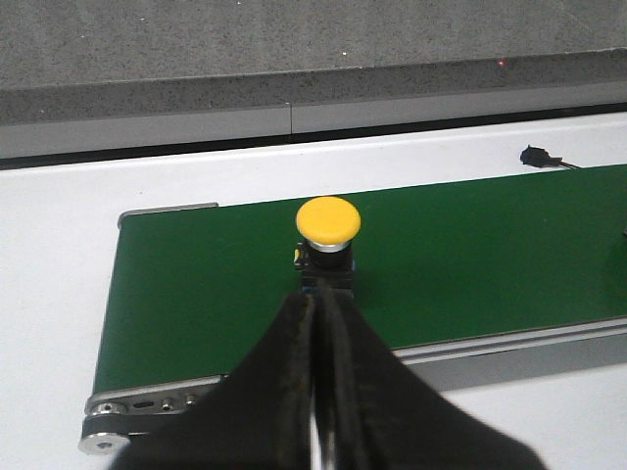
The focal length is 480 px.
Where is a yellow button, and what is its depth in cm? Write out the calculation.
Location: (327, 219)
Endpoints: (296, 220), (360, 220)
Span in the image = 360 - 296 = 64 px
Actual span ≈ 3.9 cm
Distance = focal length × actual span / span in the image = 480 × 3.9 / 64 = 29.2 cm
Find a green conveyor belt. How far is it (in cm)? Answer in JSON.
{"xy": [512, 254], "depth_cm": 36.2}
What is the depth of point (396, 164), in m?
0.54
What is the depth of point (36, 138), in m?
0.52
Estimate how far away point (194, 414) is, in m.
0.07
